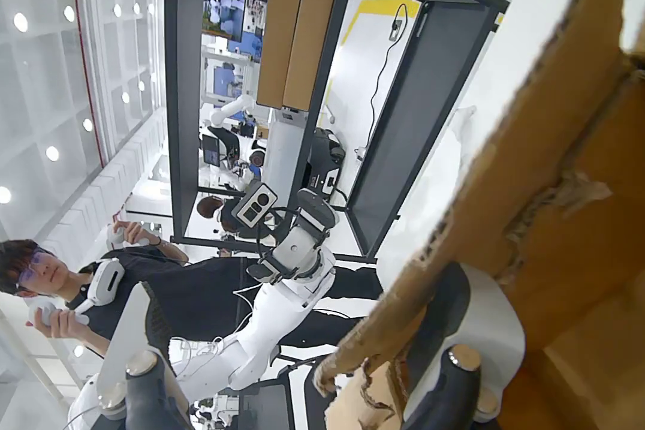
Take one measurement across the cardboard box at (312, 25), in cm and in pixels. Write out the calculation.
Physical size ≈ 6.2 cm
Endpoints: (297, 22), (326, 28)
Apparent size = √((326 − 297)² + (28 − 22)²) = 30 px
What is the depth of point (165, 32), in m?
0.548
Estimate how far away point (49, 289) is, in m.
0.992
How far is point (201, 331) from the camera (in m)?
0.984
